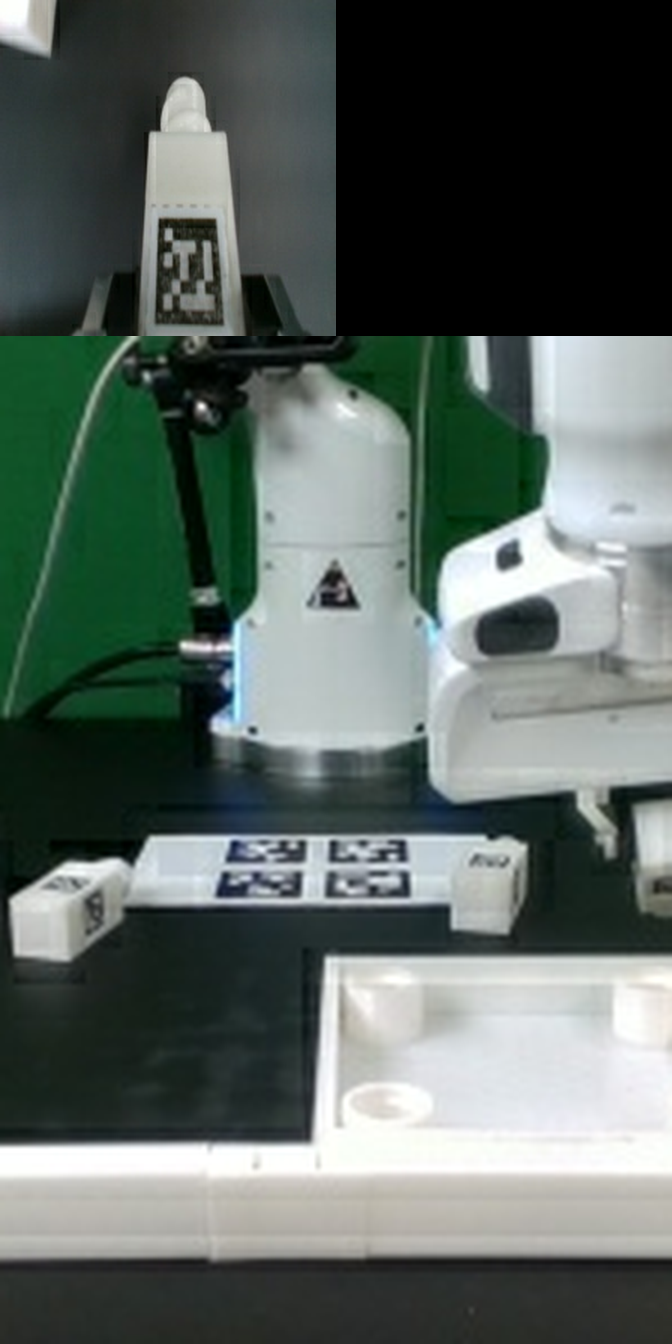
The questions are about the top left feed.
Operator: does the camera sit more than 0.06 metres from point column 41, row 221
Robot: Yes.
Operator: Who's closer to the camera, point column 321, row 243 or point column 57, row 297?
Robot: point column 57, row 297
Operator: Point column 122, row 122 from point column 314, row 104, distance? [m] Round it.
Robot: 0.13
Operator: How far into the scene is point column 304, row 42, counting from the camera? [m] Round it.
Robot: 0.16
